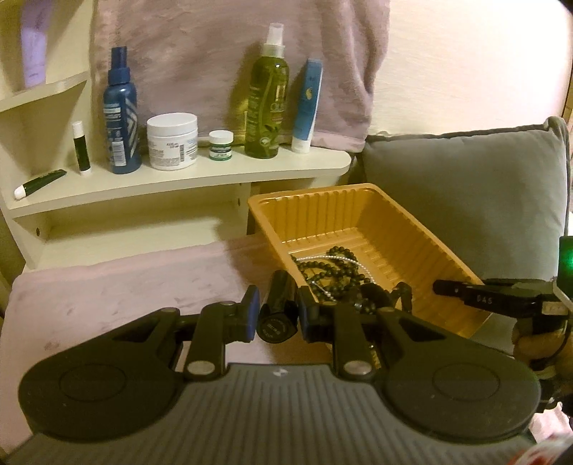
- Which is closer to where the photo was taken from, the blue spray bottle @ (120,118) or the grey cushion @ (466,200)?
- The blue spray bottle.
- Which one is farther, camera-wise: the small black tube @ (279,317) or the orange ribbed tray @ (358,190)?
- The orange ribbed tray.
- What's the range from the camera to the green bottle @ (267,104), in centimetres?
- 30.2 cm.
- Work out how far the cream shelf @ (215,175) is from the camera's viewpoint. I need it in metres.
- 0.295 m.
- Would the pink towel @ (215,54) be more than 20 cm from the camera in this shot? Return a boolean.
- True
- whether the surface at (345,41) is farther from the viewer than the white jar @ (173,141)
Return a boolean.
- True
